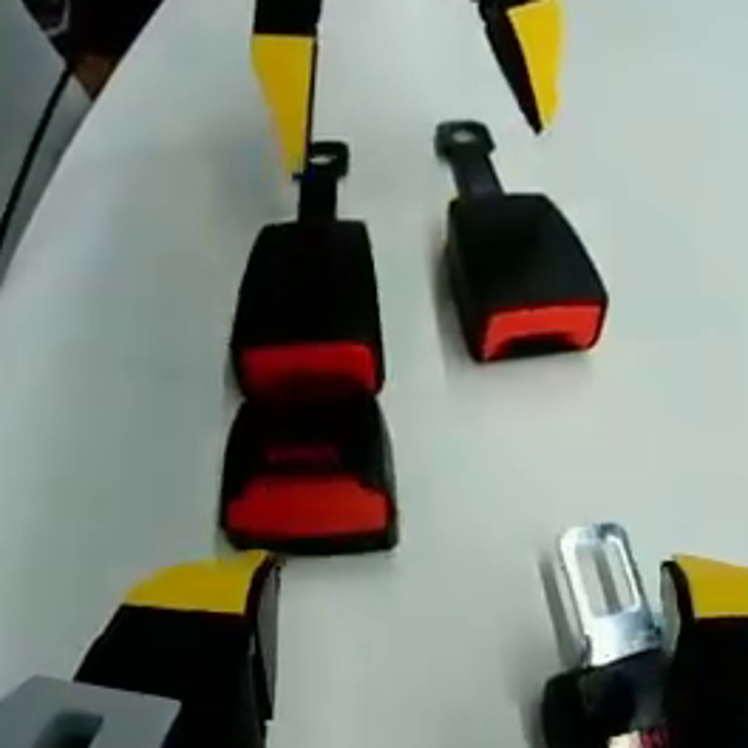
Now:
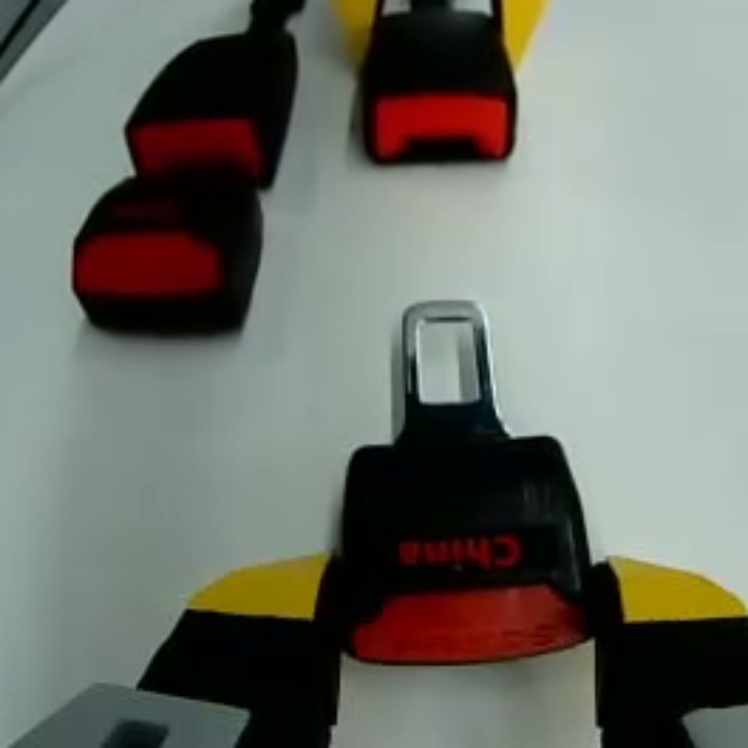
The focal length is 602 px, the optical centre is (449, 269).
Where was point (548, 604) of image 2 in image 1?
hidden
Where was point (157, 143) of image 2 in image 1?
[270, 366]
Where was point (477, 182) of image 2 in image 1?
[568, 373]
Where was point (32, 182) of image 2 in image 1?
[98, 377]
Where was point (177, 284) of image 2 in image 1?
[345, 525]
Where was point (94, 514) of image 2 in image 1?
[284, 731]
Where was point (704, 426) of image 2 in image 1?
out of view
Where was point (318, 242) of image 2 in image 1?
[438, 449]
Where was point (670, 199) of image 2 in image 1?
[723, 368]
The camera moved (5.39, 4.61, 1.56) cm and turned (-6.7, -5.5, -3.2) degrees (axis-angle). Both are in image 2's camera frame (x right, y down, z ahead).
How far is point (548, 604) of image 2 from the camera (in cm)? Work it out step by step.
Match in image 1: hidden, so can't triangulate
Depth by eye: about 9.9 cm
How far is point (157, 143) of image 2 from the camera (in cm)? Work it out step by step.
Match in image 1: (270, 366)
Lens distortion: too large to triangulate
Depth by eye: about 17.3 cm
